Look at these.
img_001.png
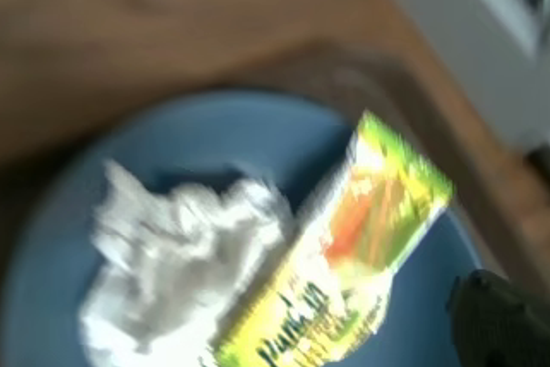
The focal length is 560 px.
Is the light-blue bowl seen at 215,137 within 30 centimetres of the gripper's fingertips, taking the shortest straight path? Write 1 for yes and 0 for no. 1
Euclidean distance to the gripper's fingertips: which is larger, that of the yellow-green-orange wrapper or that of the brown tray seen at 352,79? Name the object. the brown tray
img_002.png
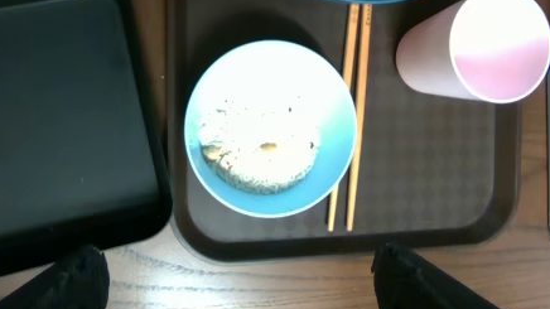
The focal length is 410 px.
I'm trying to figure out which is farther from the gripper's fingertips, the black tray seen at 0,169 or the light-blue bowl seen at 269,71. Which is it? the black tray
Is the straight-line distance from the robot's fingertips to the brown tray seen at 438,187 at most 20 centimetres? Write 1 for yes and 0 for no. 0
